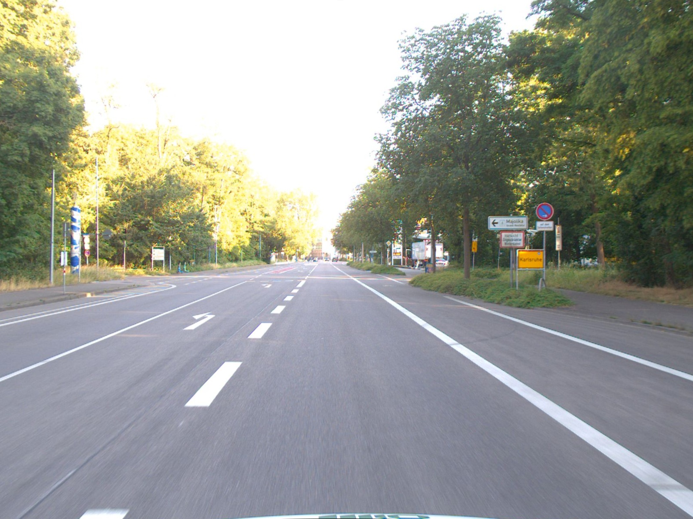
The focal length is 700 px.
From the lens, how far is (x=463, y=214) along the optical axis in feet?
109

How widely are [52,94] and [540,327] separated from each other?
22.9 meters

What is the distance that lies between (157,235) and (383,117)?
135 ft

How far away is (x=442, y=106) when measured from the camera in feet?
100

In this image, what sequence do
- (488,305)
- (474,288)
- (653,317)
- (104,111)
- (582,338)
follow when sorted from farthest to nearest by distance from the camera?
(104,111) > (474,288) > (488,305) > (653,317) > (582,338)

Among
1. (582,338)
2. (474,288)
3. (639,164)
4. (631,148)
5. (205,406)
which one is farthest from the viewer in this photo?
(474,288)

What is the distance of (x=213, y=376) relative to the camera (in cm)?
911

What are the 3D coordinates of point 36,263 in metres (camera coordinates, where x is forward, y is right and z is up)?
(43.32, -19.32, -0.25)

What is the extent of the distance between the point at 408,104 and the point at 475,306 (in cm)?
1240

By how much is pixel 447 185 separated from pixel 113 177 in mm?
55316

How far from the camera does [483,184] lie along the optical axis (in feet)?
115

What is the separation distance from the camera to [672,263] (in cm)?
2987

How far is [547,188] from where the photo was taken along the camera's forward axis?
62846 millimetres

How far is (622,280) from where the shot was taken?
32968 millimetres

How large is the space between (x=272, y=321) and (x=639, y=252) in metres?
20.5

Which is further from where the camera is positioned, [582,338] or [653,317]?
[653,317]

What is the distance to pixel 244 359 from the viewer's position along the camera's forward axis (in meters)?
10.7

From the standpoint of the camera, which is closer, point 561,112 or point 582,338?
point 582,338

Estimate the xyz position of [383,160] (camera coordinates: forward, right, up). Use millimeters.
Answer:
(32599, 1717, 4422)

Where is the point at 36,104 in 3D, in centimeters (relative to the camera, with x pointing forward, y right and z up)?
(3029, -1351, 644)

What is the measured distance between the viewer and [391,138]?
101 ft

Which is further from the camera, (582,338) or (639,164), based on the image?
(639,164)

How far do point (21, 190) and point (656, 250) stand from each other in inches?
1104
